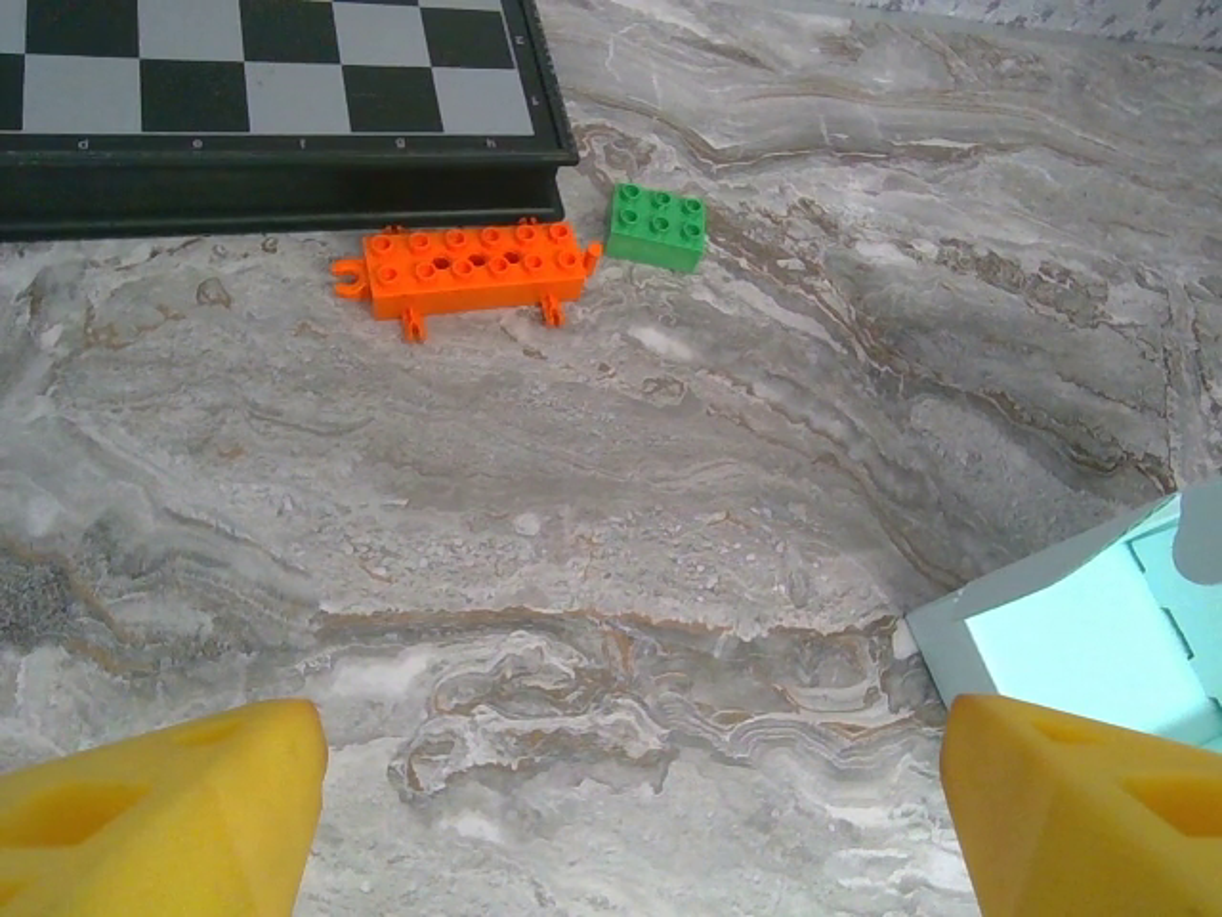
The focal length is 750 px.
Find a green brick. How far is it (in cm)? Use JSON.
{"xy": [655, 228], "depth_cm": 36.7}
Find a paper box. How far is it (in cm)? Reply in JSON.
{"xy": [1100, 629], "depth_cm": 36.1}
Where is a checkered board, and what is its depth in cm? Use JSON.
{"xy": [291, 77], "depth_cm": 32.4}
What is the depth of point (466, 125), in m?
0.34
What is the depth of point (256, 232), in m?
0.34
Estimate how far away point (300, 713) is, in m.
0.09
